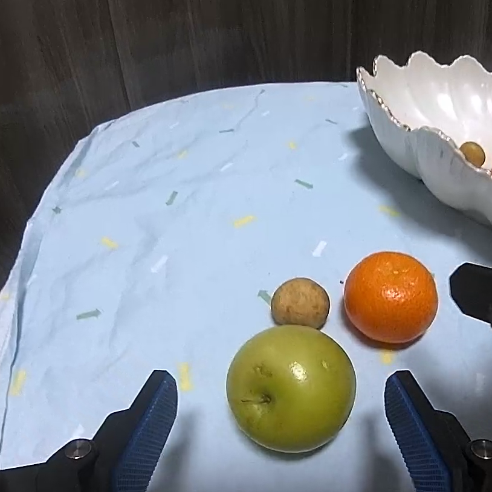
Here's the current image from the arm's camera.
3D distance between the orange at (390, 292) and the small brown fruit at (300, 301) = 4 centimetres
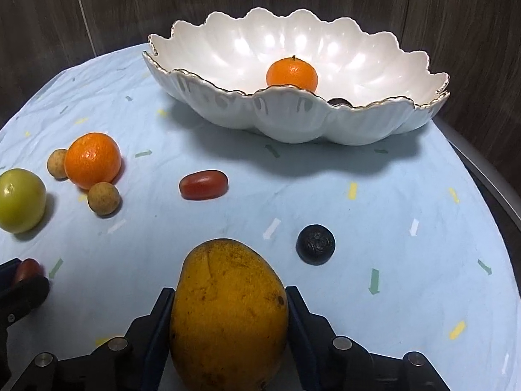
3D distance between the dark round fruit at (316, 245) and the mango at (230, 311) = 6 centimetres
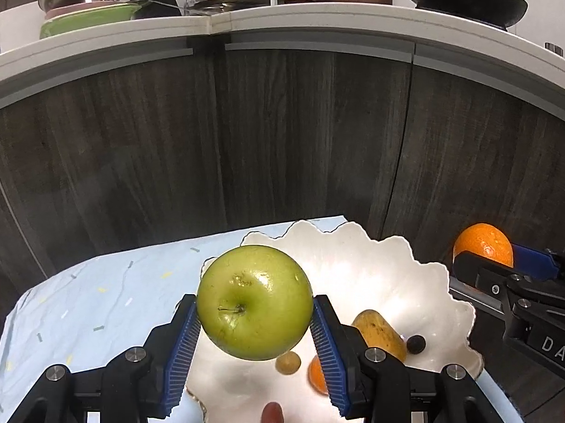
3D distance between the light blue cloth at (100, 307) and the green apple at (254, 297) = 30 centimetres
